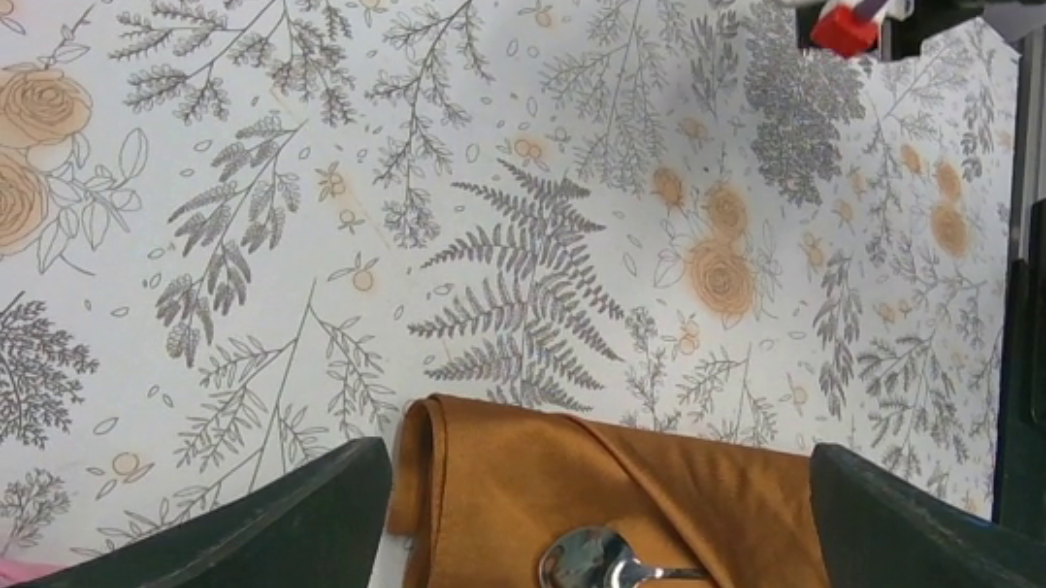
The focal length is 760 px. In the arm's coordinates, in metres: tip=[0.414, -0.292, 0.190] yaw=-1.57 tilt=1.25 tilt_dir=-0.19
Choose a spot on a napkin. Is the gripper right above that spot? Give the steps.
Napkin: pixel (495, 480)
Going straight down, the gripper lands at: (382, 535)
Offset right in the picture ≈ 0.034 m
Offset up in the picture ≈ 0.020 m
Picture right, in the arm's axes = (cos(yaw), sin(yaw)) = (cos(-1.57), sin(-1.57)) = (0.001, -1.000)
Picture up, in the arm's axes = (-sin(yaw), cos(yaw)) = (1.000, 0.001)
Move = offset right × picture right + offset up × picture up = 0.034 × (0.001, -1.000) + 0.020 × (1.000, 0.001) = (0.020, -0.034) m
Goal = tip + move = (0.414, -0.292) + (0.020, -0.034) = (0.434, -0.326) m
Distance to move = √(0.020² + (-0.034)²) = 0.039 m
Lined up (within 0.02 m)? 0.039 ≥ 0.02, so no
